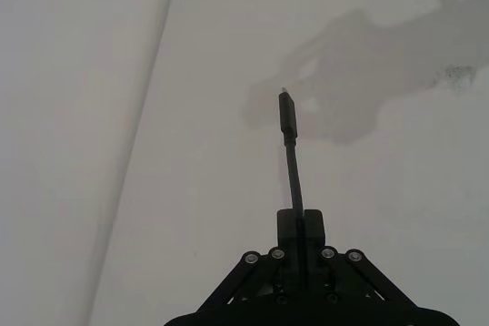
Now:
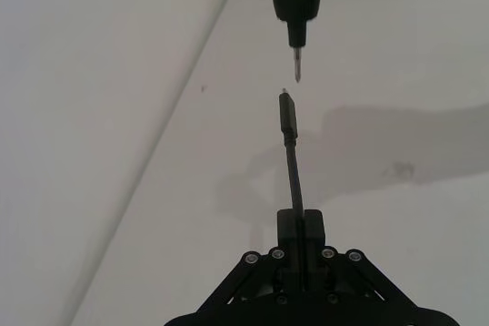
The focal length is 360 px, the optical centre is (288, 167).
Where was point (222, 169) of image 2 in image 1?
[225, 97]
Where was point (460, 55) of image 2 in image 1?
out of view
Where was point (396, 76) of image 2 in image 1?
out of view
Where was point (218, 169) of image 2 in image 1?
[221, 97]
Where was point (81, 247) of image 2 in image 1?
[92, 201]
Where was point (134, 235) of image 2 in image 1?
[142, 183]
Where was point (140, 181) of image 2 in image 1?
[141, 120]
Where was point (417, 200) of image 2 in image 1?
[477, 117]
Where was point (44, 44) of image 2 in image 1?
out of view
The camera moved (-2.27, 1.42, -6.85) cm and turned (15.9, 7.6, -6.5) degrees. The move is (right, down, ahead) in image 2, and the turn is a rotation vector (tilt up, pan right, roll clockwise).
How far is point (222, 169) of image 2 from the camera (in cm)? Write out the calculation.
Same point in image 1: (225, 97)
Lens distortion: small
With the camera's turn undone = (225, 97) rotated by (-15.9, -7.6, 6.5) degrees = (179, 188)
Shift in x = 179 − 222 = -43 px
Pixels from centre = 179 − 288 = -109 px
Depth = (focal length × move right − pixels from centre × move ahead) / shift = (360 × (-2.27) − (-109) × (-6.85)) / (-43) = (-817.2 − 746.65) / (-43) = -1563.85 / (-43) = 36.4 cm
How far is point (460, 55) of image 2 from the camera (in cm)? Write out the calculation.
Same point in image 1: out of view, so can't triangulate
Depth by eye ≈ 36.4 cm
